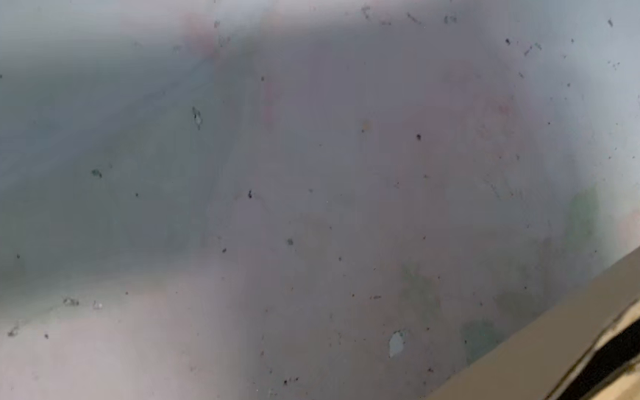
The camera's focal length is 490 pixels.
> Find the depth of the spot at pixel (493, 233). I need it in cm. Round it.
29 cm
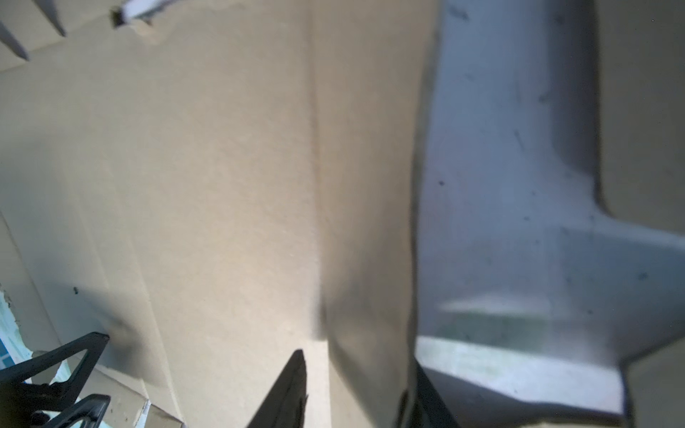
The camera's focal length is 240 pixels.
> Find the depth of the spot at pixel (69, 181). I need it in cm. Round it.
17 cm
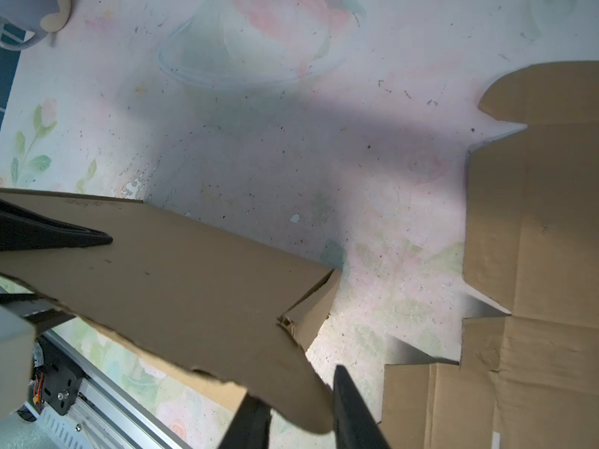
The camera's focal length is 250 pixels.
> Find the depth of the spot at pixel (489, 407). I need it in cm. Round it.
22 cm
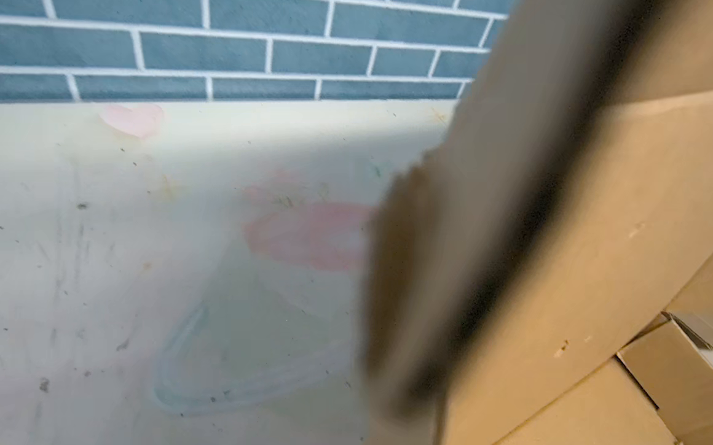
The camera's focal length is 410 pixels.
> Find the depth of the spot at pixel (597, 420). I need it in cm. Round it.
29 cm
